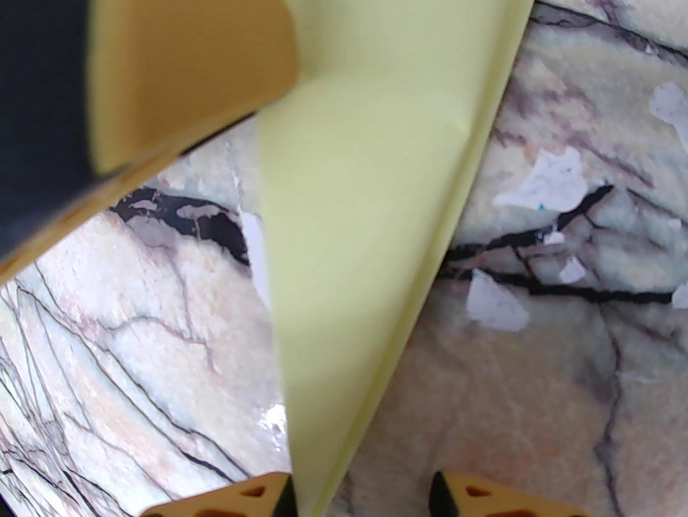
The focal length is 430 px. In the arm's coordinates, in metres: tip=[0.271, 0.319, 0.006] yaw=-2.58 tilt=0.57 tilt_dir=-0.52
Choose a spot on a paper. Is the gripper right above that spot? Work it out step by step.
Paper: pixel (410, 10)
Where the gripper would land: (389, 444)
Error right in the image ~ 0.007 m
Error up in the image ~ 0.109 m
Image right, in the arm's axes = (cos(yaw), sin(yaw)) = (cos(-2.58), sin(-2.58)) = (-0.846, -0.533)
Image up, in the arm's axes = (-sin(yaw), cos(yaw)) = (0.533, -0.846)
Move = error right * image right + error up * image up = 0.007 * (-0.846, -0.533) + 0.109 * (0.533, -0.846) = (0.052, -0.096) m
Target = tip + move = (0.271, 0.319) + (0.052, -0.096) = (0.323, 0.223) m
Length of the move = sqrt(0.052**2 + (-0.096)**2) = 0.109 m
Lined up (within 0.02 m)? 0.109 >= 0.02, so no
